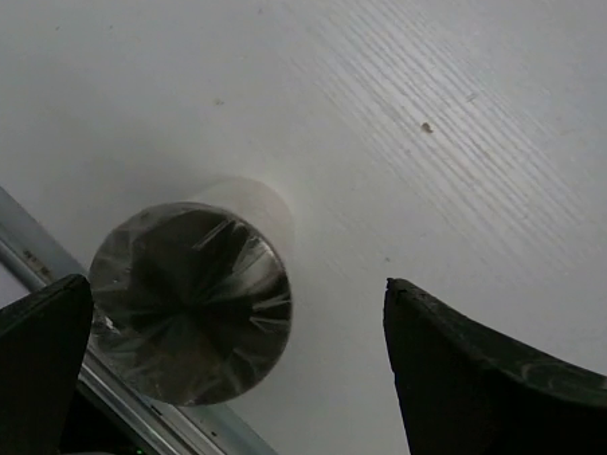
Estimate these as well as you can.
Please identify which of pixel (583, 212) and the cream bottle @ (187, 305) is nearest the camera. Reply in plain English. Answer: That would be the cream bottle @ (187, 305).
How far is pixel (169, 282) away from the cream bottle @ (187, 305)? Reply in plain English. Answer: ~9 mm
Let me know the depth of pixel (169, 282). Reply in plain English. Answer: About 162 mm from the camera.
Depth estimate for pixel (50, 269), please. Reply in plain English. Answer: Depth: 325 mm.
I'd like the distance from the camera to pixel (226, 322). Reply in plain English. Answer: About 164 mm from the camera.
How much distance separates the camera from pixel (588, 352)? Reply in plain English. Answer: About 329 mm.
